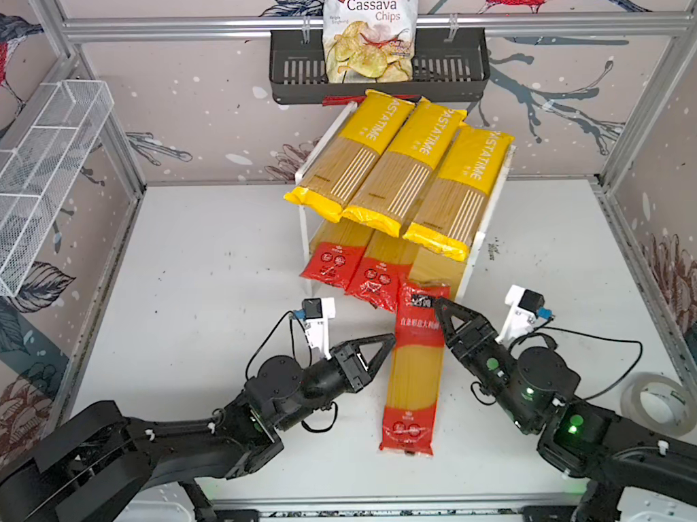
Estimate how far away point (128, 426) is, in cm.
49.0
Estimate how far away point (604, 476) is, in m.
0.577
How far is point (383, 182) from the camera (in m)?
0.738
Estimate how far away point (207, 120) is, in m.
1.138
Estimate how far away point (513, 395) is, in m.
0.609
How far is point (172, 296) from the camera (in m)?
1.038
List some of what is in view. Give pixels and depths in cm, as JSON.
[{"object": "horizontal aluminium frame bar", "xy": [77, 29], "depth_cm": 94.3}, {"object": "black wire hanging basket", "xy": [451, 62], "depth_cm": 96.6}]
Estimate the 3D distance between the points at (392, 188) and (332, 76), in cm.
29.3
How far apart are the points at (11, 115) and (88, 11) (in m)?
0.254
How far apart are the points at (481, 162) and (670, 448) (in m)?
0.435
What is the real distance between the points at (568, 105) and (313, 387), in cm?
85.9
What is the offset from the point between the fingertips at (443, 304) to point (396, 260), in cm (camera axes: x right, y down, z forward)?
-6.2, -6.0, 10.3
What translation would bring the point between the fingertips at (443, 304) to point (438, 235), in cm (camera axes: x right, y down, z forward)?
-2.2, -10.9, -8.6
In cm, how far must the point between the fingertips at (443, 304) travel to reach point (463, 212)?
15.4
